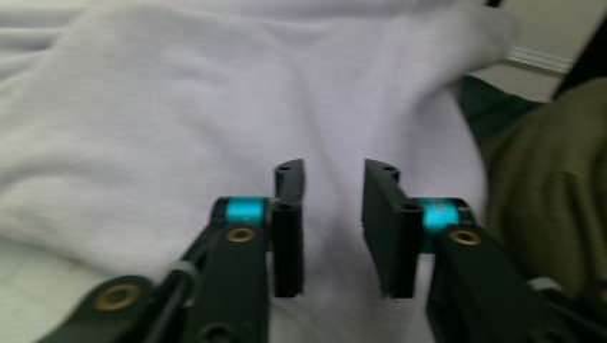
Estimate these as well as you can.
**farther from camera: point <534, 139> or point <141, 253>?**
Point <534, 139>.

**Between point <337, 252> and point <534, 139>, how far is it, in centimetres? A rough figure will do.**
Roughly 21 cm.

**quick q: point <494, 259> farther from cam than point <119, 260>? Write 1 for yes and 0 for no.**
0

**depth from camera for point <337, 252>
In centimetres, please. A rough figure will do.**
Roughly 12 cm.

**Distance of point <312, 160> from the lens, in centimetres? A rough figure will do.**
Roughly 15 cm.

